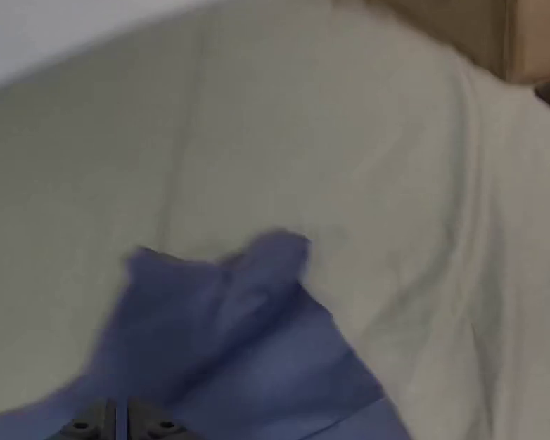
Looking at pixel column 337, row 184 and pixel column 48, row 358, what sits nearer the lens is pixel column 48, row 358.
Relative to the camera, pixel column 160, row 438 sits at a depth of 3.1 inches.
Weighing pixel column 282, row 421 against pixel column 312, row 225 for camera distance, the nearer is pixel column 282, row 421.
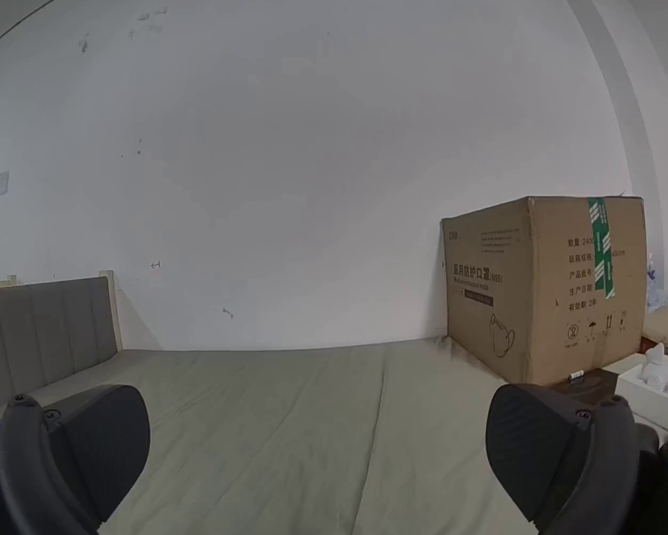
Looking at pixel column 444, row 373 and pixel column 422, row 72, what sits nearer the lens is pixel column 444, row 373.
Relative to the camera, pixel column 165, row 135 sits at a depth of 46.7 inches.
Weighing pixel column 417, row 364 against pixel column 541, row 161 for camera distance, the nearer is pixel column 417, row 364.
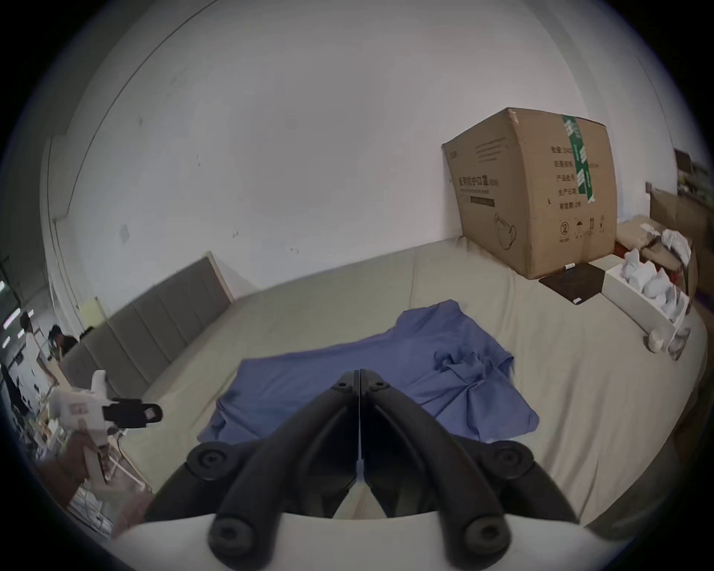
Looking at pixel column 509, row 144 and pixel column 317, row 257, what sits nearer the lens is pixel column 509, row 144.
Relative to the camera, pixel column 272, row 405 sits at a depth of 15.3 inches.
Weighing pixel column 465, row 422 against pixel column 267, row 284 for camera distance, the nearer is pixel column 465, row 422.
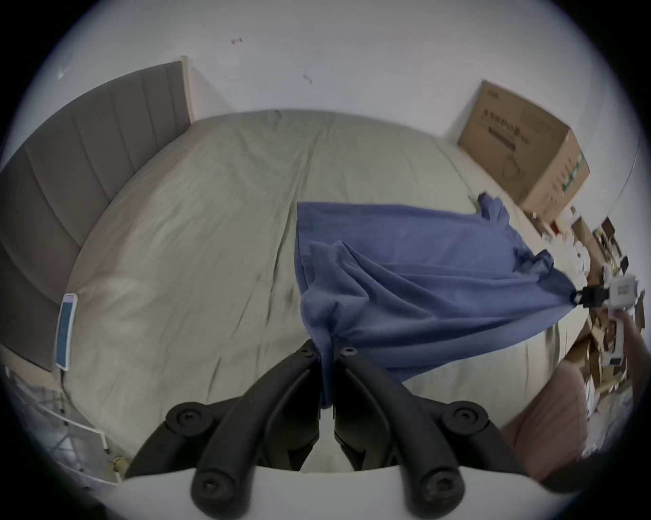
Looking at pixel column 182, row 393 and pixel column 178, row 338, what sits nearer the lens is pixel column 182, row 393.
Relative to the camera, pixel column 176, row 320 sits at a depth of 7.3 inches.
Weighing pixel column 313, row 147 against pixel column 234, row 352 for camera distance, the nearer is pixel column 234, row 352.
